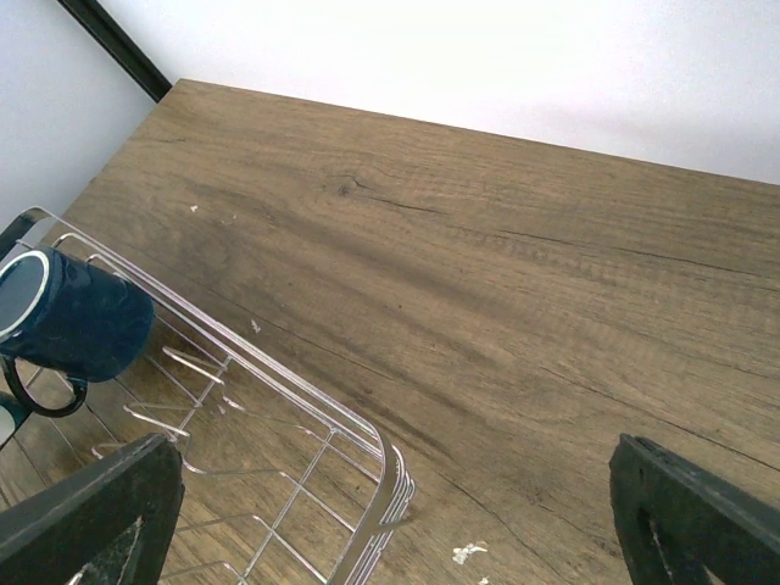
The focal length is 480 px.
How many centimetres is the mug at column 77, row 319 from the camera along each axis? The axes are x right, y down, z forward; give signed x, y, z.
(-23.3, 2.1, 35.3)
